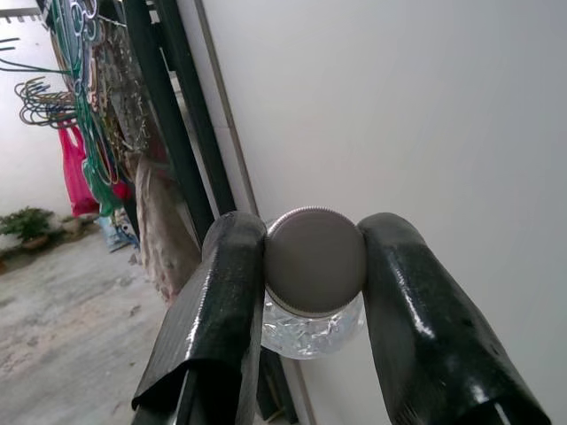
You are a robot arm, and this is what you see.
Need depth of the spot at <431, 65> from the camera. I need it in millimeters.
About 293 millimeters from the camera.
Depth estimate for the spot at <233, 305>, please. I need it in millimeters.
Looks like 62 millimeters.
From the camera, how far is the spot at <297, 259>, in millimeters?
89 millimeters, roughly.
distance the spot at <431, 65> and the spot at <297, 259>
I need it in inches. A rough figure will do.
It comes to 11 inches.
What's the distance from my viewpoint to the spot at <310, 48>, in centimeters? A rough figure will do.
41 centimeters or so.
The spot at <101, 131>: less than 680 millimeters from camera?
no
